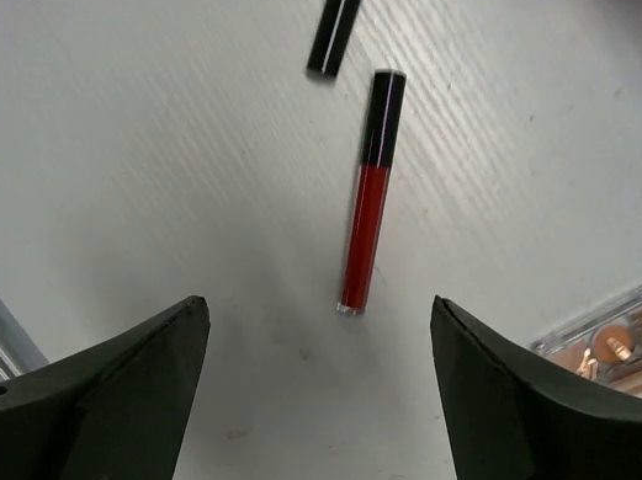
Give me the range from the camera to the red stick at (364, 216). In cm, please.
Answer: Around 20.5 centimeters.
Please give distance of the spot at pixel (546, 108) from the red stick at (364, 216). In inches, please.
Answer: Around 3.6 inches.
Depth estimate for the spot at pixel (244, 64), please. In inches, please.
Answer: The spot at pixel (244, 64) sits about 8.1 inches away.
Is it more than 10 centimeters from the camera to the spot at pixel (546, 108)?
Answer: Yes.
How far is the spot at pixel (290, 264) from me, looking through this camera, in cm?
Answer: Its depth is about 21.9 centimeters.
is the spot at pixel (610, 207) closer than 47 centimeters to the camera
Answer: Yes.
